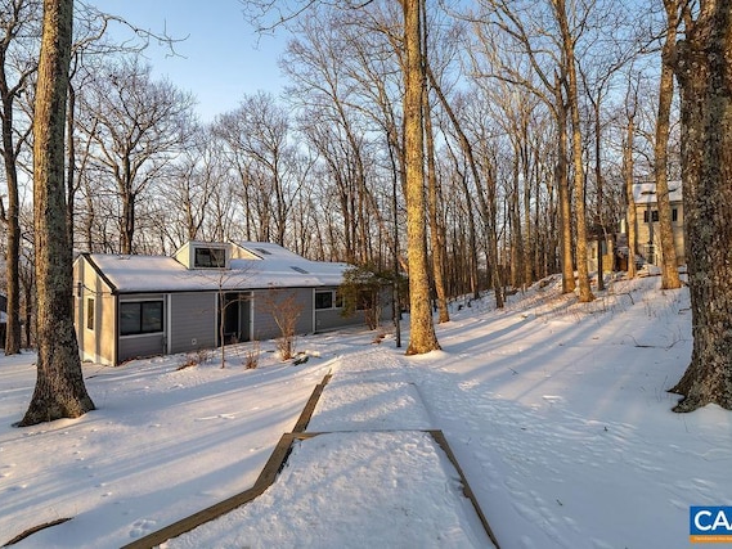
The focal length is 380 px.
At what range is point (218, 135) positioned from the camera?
27.2 m

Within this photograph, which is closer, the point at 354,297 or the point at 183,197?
the point at 354,297

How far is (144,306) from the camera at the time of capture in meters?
12.1

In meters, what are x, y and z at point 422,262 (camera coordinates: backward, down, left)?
(-8.19, -0.25, -1.22)

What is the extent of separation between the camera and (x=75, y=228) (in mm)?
19346

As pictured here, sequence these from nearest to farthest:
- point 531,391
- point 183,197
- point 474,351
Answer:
1. point 531,391
2. point 474,351
3. point 183,197

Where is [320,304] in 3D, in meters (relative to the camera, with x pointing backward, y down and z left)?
(-17.16, 1.33, 2.01)

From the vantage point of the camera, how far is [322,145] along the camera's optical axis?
25.3 m

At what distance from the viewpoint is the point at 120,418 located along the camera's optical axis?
16.4 feet

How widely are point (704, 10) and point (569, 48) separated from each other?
947 cm

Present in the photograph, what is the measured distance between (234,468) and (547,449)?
9.49ft

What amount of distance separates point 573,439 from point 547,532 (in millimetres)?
1584

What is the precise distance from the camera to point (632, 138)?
58.7 feet

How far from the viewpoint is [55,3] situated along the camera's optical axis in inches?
207

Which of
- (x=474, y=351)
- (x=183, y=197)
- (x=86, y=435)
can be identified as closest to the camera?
(x=86, y=435)

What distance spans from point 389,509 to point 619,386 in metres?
4.10

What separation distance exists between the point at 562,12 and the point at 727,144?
10.8 metres

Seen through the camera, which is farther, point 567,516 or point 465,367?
point 465,367

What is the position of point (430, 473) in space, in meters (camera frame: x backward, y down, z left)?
(-2.97, 1.55, -0.50)

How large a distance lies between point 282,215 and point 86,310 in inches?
656

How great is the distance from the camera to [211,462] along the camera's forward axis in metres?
3.60

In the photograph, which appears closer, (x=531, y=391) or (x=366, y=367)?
(x=531, y=391)

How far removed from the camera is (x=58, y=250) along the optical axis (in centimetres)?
519
